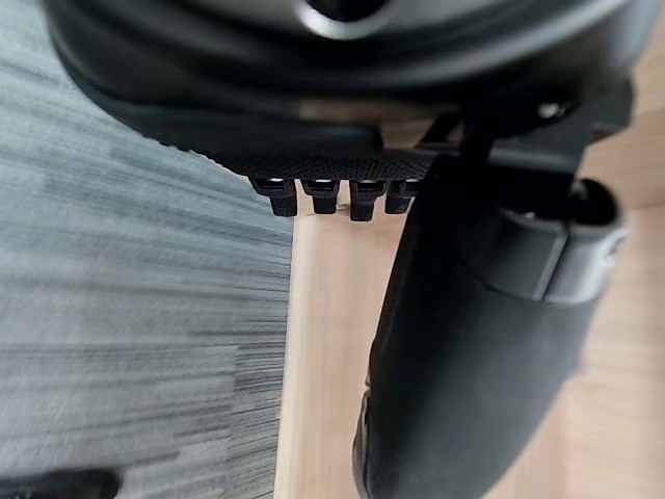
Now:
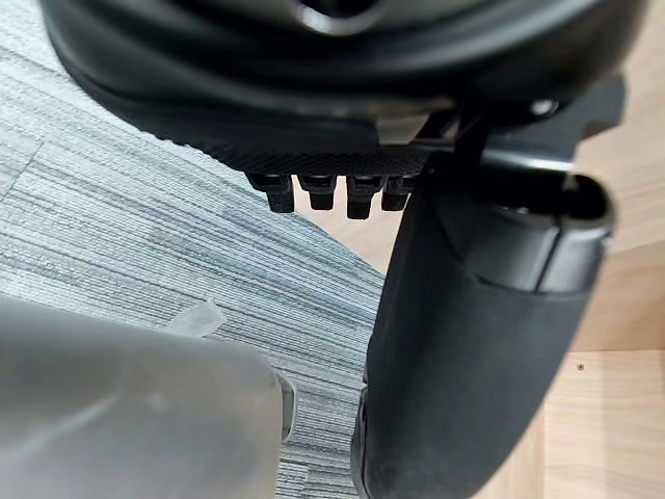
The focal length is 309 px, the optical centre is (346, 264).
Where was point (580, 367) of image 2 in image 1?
hidden
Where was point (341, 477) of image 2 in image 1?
[257, 347]
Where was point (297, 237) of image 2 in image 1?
[187, 168]
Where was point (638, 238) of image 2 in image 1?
hidden
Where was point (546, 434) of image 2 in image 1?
hidden
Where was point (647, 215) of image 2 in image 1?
hidden
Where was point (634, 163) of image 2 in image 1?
hidden
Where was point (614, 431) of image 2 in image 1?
hidden
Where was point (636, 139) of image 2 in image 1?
hidden
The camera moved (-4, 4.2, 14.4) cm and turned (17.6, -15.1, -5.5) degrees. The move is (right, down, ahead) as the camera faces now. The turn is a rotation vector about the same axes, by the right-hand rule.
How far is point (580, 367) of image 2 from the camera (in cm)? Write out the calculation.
Same point in image 1: hidden, so can't triangulate
Depth by eye: about 59.8 cm
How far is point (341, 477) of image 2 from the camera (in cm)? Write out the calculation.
Same point in image 1: (257, 347)
Lens distortion: small
Corrected for the turn = (257, 347) rotated by (-17.6, 15.1, 5.5) degrees = (322, 449)
Shift in y = 449 - 477 = -28 px
Pixels from centre = 449 - 264 = 185 px
Depth = (focal length * move down - pixels from centre * move ahead) / shift = (309 * 4.2 - 185 * 14.4) / (-28) = (1297.8 - 2664) / (-28) = -1366.2 / (-28) = 48.8 cm
